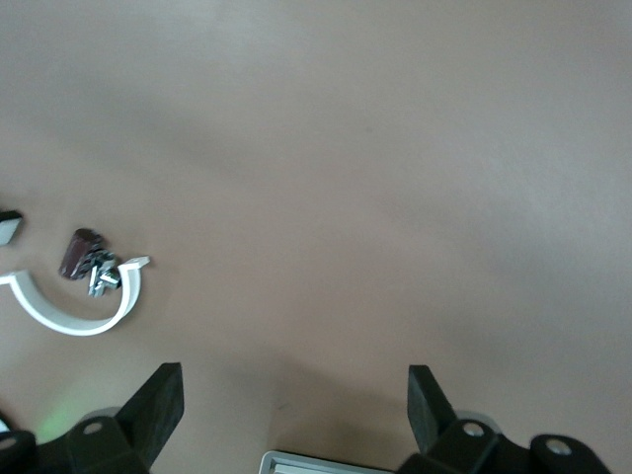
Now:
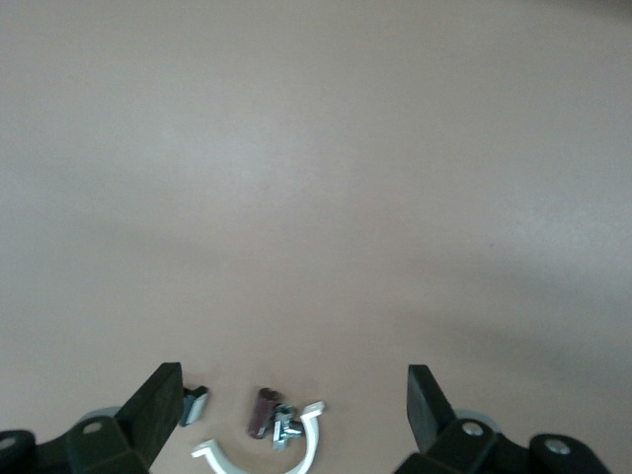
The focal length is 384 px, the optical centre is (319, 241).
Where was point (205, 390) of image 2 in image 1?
[19, 215]
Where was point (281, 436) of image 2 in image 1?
[97, 283]
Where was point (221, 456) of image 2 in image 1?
[33, 290]
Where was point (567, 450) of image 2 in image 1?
on the gripper
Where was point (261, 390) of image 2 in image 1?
[79, 229]
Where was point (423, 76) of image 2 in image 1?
out of view
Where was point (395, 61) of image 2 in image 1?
out of view
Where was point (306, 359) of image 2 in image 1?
[138, 208]
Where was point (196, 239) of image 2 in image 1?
[14, 21]
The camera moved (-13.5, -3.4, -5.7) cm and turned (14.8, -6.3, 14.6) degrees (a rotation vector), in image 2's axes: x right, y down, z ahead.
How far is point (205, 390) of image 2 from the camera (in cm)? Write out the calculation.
Same point in image 1: (19, 215)
Lens distortion: small
Without the rotation = (19, 215) rotated by (-14.8, 6.3, -14.6) degrees = (87, 382)
Parallax in x = 87 - 205 = -118 px
Pixels from centre = 87 - 319 = -232 px
Depth = (focal length * move right - pixels from centre * move ahead) / parallax = (384 * (-13.5) - (-232) * (-5.7)) / (-118) = (-5184 - 1322.4) / (-118) = -6506.4 / (-118) = 55.1 cm
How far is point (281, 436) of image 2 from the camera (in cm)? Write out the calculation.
Same point in image 1: (97, 283)
Lens distortion: small
Without the rotation = (97, 283) rotated by (-14.8, 6.3, -14.6) degrees = (165, 435)
Parallax in x = 165 - 281 = -116 px
Pixels from centre = 165 - 319 = -154 px
Depth = (focal length * move right - pixels from centre * move ahead) / parallax = (384 * (-13.5) - (-154) * (-5.7)) / (-116) = (-5184 - 877.8) / (-116) = -6061.8 / (-116) = 52.3 cm
